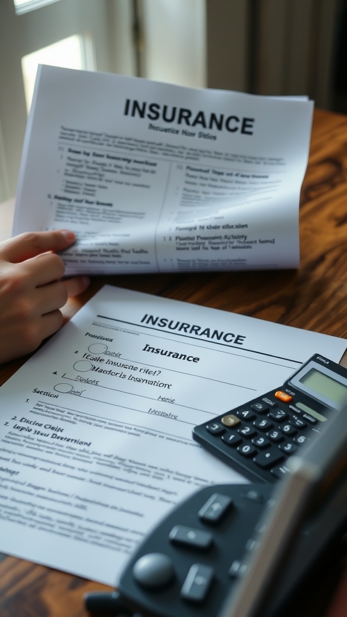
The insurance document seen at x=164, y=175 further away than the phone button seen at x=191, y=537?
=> yes
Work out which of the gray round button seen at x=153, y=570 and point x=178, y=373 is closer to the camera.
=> gray round button seen at x=153, y=570
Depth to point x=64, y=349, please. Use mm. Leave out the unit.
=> 624
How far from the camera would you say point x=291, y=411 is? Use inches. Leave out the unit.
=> 21.9
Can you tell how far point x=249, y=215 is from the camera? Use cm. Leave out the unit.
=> 67.1
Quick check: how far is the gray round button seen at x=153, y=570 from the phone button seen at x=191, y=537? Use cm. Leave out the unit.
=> 2.6
